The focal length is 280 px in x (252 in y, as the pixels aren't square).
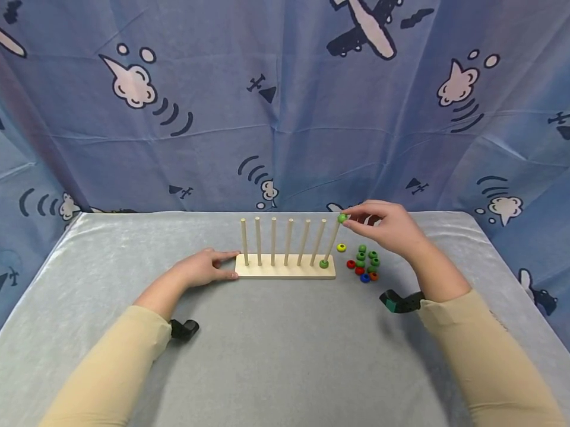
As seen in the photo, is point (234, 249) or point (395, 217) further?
point (234, 249)

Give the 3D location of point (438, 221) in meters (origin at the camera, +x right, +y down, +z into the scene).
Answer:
(0.392, 0.022, 0.734)

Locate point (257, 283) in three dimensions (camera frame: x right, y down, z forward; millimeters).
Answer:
(-57, 160, 582)

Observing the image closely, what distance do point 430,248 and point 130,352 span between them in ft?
1.377

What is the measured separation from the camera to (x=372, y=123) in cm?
57.0

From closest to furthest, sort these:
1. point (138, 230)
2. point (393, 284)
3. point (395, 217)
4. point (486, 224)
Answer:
point (395, 217)
point (393, 284)
point (138, 230)
point (486, 224)

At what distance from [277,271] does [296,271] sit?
0.040 m

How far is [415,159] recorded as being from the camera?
0.654m

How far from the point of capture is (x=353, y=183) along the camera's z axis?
2.248 feet

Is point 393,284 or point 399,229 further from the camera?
point 393,284

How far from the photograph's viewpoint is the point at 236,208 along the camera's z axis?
28.39 inches

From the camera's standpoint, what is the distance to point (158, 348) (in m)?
0.409

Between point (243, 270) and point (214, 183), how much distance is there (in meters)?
0.235

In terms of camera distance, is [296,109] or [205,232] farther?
[205,232]

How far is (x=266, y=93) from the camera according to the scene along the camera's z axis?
52.6 centimetres

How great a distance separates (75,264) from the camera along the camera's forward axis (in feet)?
1.928

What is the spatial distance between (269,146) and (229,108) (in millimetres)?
114

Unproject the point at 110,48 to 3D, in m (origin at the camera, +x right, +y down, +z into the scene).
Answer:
(-0.268, -0.281, 0.432)

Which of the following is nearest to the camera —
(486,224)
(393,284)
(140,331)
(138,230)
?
(140,331)

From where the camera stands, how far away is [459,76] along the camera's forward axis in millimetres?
527

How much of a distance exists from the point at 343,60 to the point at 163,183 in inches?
17.51

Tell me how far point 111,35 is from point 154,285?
430mm

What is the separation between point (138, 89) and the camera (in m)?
0.476
